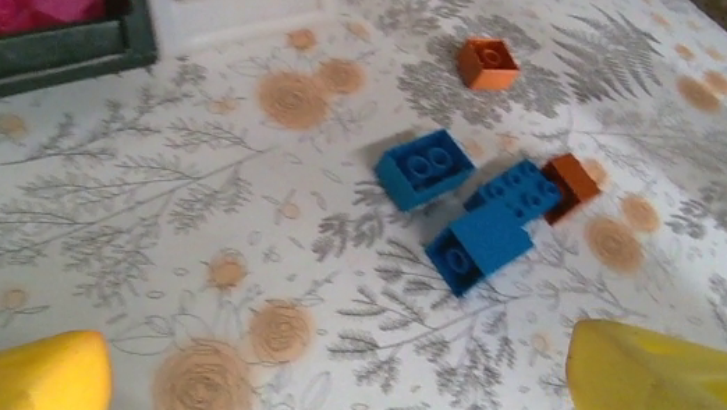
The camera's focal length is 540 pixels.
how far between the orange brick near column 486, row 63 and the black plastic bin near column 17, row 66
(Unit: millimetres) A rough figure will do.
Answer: 284 mm.
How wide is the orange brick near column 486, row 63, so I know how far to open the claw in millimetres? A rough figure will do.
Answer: 41 mm.
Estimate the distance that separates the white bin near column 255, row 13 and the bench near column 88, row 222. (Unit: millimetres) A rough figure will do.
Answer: 148 mm.
